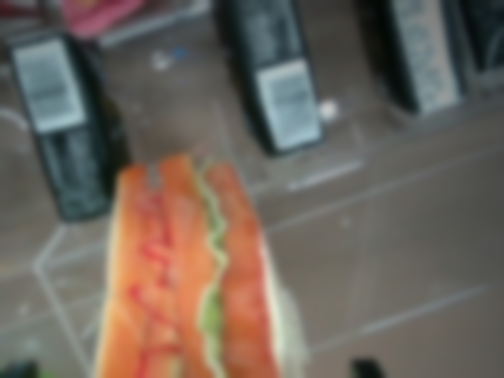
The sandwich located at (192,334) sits 2.2 cm from the gripper's fingertips.
